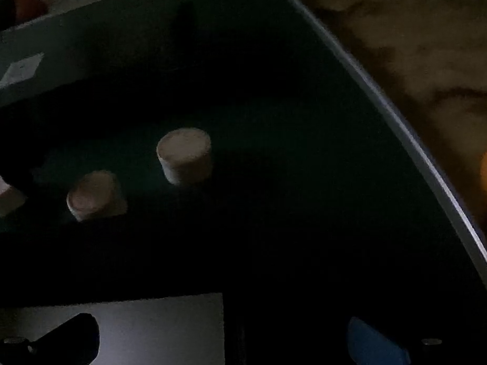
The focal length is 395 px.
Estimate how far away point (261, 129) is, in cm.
32.2
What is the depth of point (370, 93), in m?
0.334
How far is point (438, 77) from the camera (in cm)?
36.7
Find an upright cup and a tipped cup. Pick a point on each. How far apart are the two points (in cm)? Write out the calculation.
Upright cup: pixel (185, 155), depth: about 27.8 cm
Tipped cup: pixel (96, 196), depth: about 26.3 cm
Difference across the image: about 6.7 cm
Depth difference = 27.8 - 26.3 = 1.5 cm
Total distance = sqrt(difference across the image^2 + depth difference^2) = sqrt(6.7^2 + 1.5^2) = 6.9 cm
